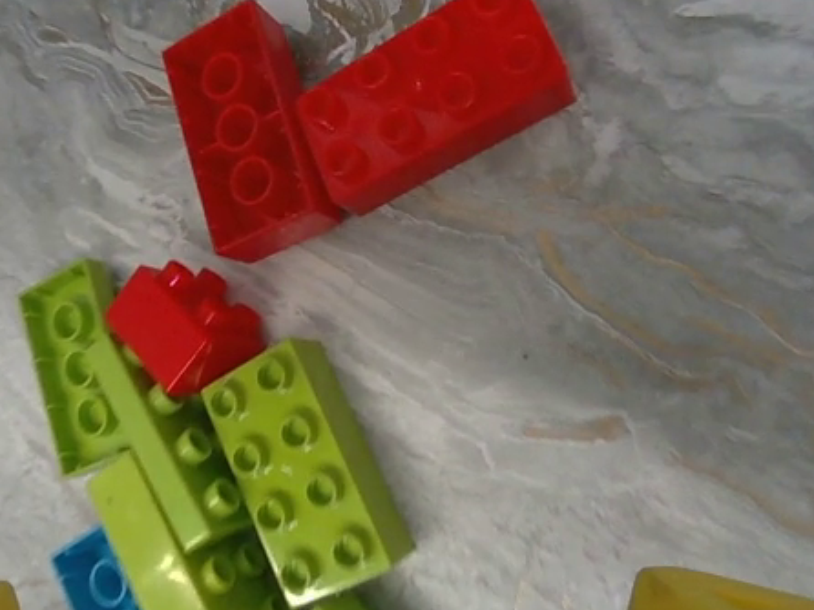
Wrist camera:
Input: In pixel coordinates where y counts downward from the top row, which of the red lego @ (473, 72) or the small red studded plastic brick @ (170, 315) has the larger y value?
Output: the small red studded plastic brick
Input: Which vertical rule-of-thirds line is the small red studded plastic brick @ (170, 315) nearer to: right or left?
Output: left
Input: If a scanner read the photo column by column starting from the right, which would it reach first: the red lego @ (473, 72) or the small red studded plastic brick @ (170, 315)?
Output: the red lego
